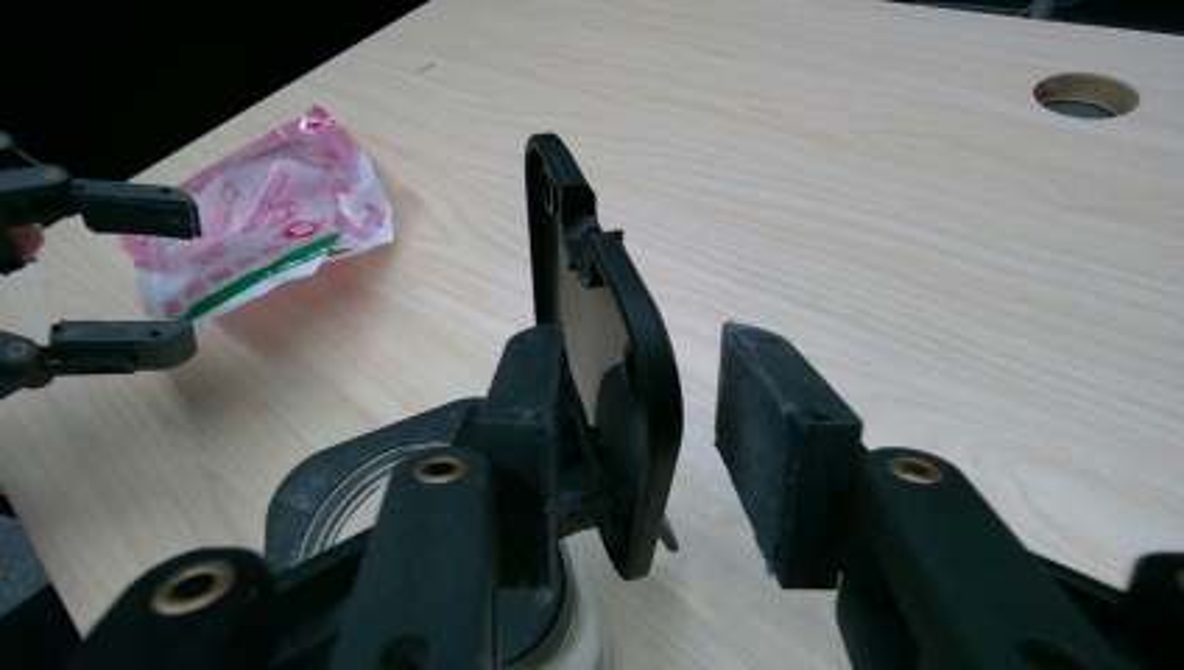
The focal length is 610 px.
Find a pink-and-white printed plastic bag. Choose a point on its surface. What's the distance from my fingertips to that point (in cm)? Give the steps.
Where the fingertips would meet: pixel (639, 370), depth: about 11.2 cm
Pink-and-white printed plastic bag: pixel (294, 205), depth: about 33.9 cm
Forward = object depth - fingertip depth = 33.9 - 11.2 = 22.7 cm
Right of the fingertips: about -17.5 cm
Down from the fingertips: about -7.9 cm
Distance = sqrt(forward^2 + right^2 + down^2) = sqrt(22.7^2 + (-17.5)^2 + (-7.9)^2) = 29.7 cm
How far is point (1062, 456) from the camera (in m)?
0.22
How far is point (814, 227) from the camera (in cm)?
31.4
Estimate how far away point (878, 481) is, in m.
0.07
